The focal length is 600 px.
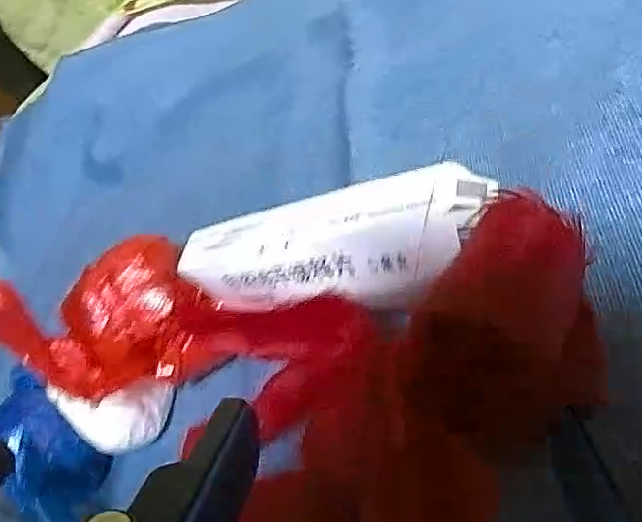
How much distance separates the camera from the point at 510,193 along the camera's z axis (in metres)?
0.13

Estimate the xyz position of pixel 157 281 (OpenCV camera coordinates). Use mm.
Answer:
(-62, 8, 219)

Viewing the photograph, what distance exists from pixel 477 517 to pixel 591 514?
0.05m

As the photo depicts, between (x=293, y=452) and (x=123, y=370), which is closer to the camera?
(x=293, y=452)

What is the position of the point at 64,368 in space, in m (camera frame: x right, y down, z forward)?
(-0.105, 0.043, 0.222)

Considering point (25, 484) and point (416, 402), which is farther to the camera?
point (25, 484)

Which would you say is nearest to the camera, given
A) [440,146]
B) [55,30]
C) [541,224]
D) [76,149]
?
[541,224]

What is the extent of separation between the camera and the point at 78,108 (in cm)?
56.3

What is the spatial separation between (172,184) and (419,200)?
0.29 m

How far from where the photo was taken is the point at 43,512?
0.822 feet

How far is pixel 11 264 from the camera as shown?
58.6 centimetres

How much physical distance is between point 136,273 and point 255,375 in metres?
0.06

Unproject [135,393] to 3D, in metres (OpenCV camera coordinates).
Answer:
(-0.080, 0.056, 0.240)

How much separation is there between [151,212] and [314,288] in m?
0.26

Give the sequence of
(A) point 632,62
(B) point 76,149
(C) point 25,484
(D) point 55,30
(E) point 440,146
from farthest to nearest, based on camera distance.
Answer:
(D) point 55,30
(B) point 76,149
(C) point 25,484
(E) point 440,146
(A) point 632,62

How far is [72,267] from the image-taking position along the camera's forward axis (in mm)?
463

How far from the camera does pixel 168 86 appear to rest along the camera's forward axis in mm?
518

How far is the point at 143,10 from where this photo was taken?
1.985 feet

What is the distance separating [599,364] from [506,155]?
8.8 cm

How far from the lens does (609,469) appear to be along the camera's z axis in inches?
3.40

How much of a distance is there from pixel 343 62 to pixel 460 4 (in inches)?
2.81

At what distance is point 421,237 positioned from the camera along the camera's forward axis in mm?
142

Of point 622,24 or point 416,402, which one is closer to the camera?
point 416,402
